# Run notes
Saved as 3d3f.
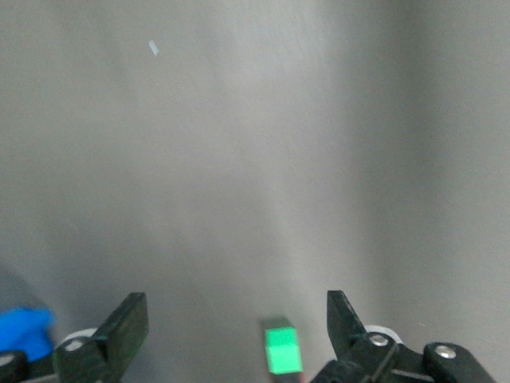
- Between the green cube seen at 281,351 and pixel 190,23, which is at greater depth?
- the green cube seen at 281,351
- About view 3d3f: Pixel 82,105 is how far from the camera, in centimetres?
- roughly 34.2cm
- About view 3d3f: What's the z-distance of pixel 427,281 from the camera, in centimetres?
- roughly 37.8cm
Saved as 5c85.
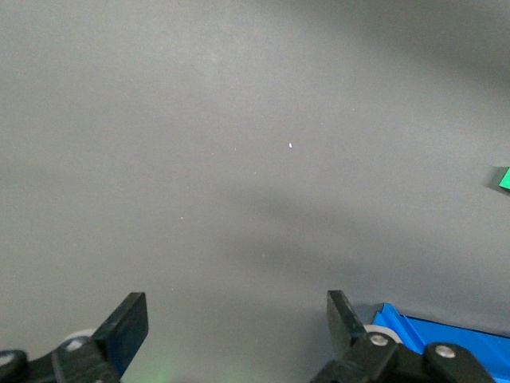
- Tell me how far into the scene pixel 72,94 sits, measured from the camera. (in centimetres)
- roughly 49.2cm
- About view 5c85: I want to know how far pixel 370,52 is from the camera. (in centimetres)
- roughly 46.8cm
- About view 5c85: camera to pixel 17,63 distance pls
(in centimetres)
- roughly 48.1cm
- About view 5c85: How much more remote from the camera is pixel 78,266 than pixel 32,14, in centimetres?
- roughly 10.9cm
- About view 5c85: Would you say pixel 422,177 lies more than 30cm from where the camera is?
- yes
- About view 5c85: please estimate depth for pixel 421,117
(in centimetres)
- roughly 49.2cm
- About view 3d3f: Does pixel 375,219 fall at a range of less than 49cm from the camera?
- yes
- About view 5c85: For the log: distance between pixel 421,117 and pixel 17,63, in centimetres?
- roughly 64.6cm
